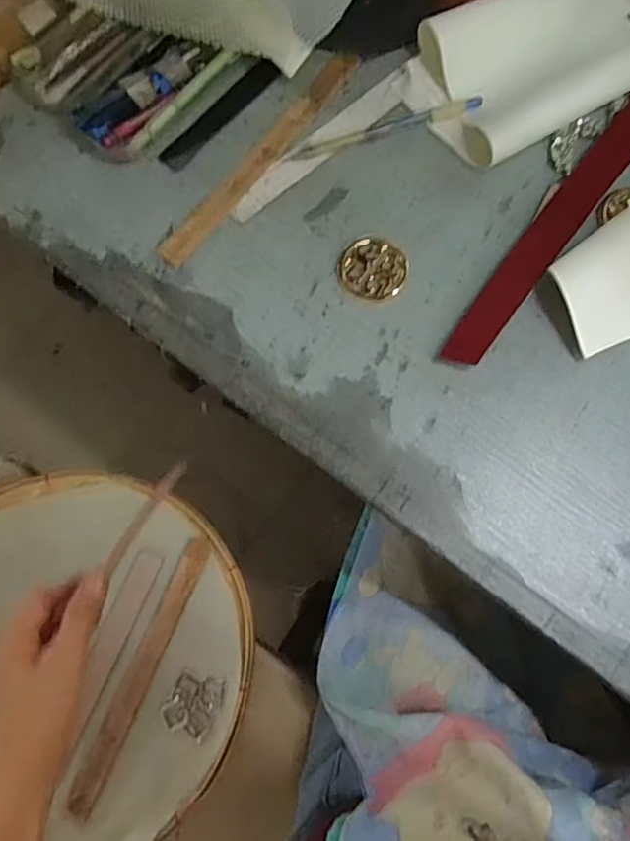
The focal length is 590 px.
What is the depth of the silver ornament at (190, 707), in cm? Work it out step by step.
Opposite edges: (224, 680), (194, 742)
Physical span across the view: about 6.2 cm
Span in the image = sqrt((224 - 194)^2 + (742 - 680)^2) = 69 px
Depth = focal length * physical span / span in the image = 590 * 6.2 / 69 = 53.0 cm
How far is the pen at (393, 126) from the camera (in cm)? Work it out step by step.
Opposite edges: (283, 160), (482, 102)
Physical span across the view: about 14.8 cm
Span in the image = sqrt((482 - 283)^2 + (160 - 102)^2) = 207 px
Depth = focal length * physical span / span in the image = 590 * 14.8 / 207 = 42.2 cm
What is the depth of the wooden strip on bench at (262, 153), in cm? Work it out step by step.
Opposite edges: (354, 56), (164, 263)
Physical span across the view: about 20.0 cm
Span in the image = sqrt((354 - 164)^2 + (263 - 56)^2) = 281 px
Depth = focal length * physical span / span in the image = 590 * 20.0 / 281 = 42.0 cm
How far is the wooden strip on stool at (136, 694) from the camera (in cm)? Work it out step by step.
Opposite edges: (206, 540), (72, 817)
Physical span across the view: about 27.9 cm
Span in the image = sqrt((206 - 72)^2 + (817 - 540)^2) = 308 px
Depth = focal length * physical span / span in the image = 590 * 27.9 / 308 = 53.4 cm
